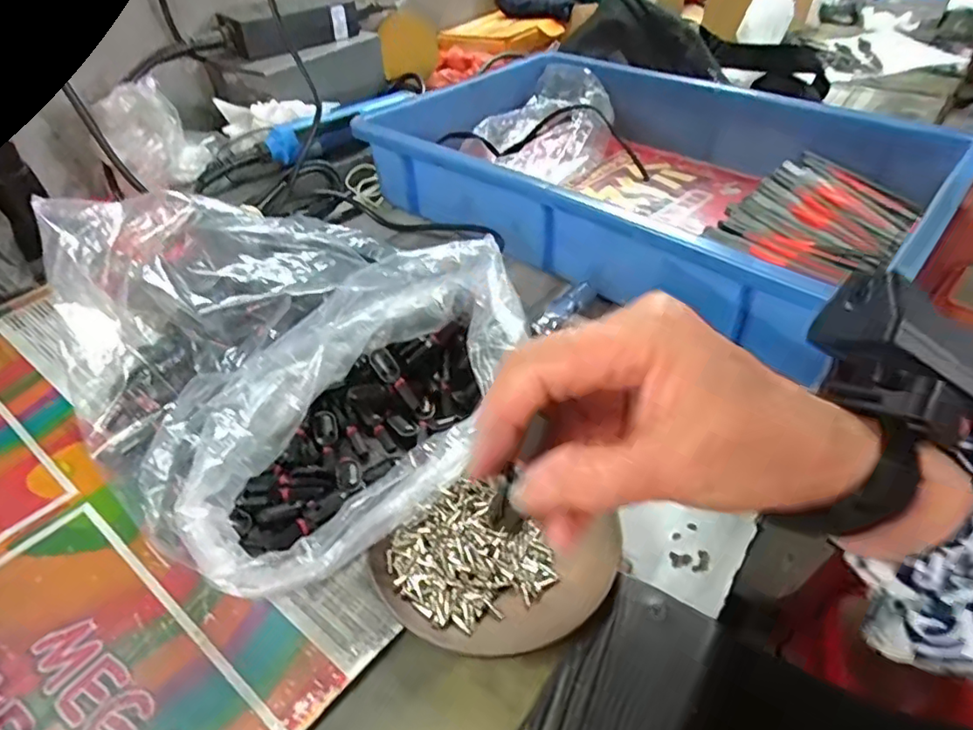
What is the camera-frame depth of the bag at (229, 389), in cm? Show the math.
Edges: (64, 338), (525, 338)
Physical size across the view ~ 27.0 cm
Apparent size = 525 - 64 = 461 px
Focal length ~ 590 px
Depth = focal length * physical size / apparent size = 590 * 27.0 / 461 = 34.6 cm
